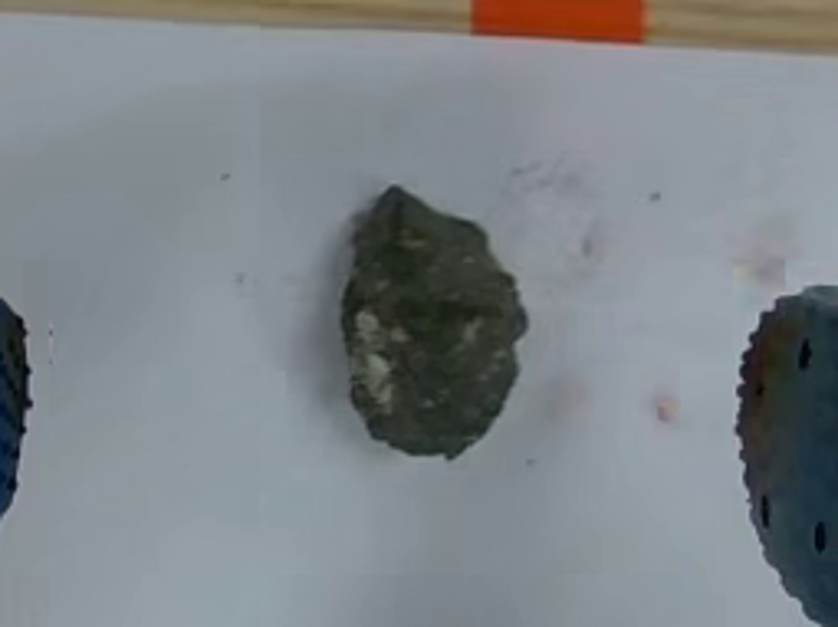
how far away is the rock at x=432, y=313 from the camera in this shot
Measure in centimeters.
The distance from the camera to the rock at x=432, y=313 is 14 cm.
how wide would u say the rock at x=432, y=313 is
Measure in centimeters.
The span of the rock at x=432, y=313 from edge to edge is 2 cm.
